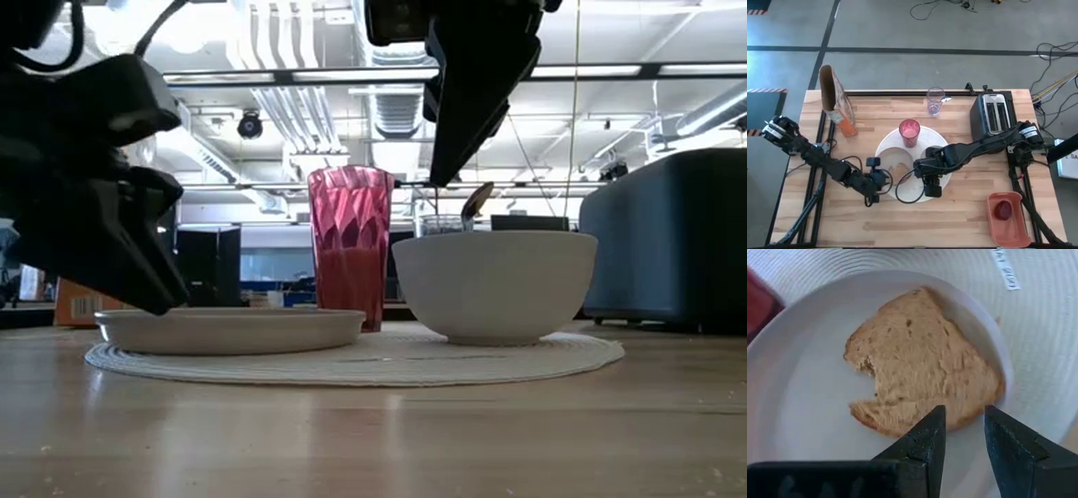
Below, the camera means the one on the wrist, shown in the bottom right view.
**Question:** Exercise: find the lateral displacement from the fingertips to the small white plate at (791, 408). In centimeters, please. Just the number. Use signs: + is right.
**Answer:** -11.8

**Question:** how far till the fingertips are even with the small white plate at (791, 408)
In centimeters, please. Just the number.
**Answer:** 4.2

